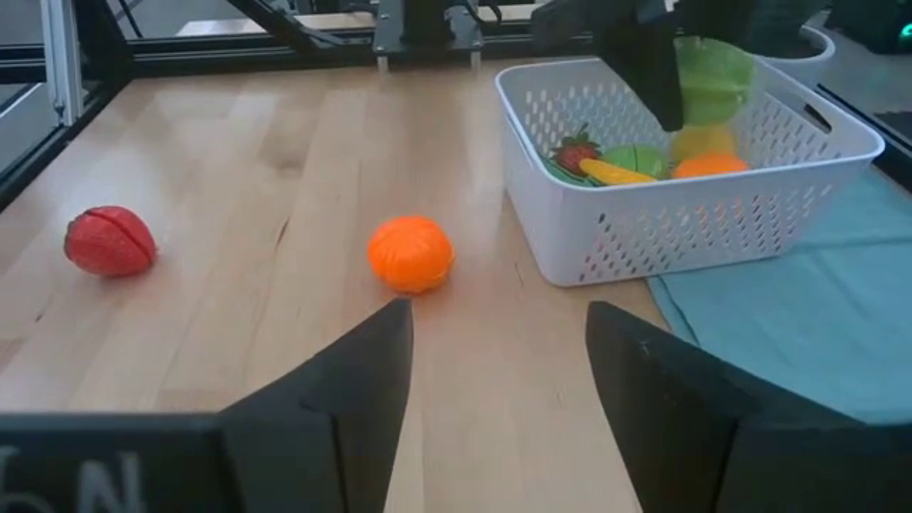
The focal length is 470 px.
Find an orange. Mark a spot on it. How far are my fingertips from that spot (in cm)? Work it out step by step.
Where the fingertips would meet: at (499, 331), depth ≈ 10.9 cm
Orange: at (409, 250), depth ≈ 27.7 cm
Ahead = object depth − fingertip depth = 27.7 − 10.9 = 16.8 cm
Right of the fingertips ≈ -3.7 cm
Down from the fingertips ≈ -2.0 cm
Straight-line distance = √(ahead² + right² + down²) = √(16.8² + (-3.7)² + (-2.0)²) = 17.3 cm
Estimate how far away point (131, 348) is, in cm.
26.9
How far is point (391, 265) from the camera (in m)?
0.28
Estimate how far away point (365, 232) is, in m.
0.34
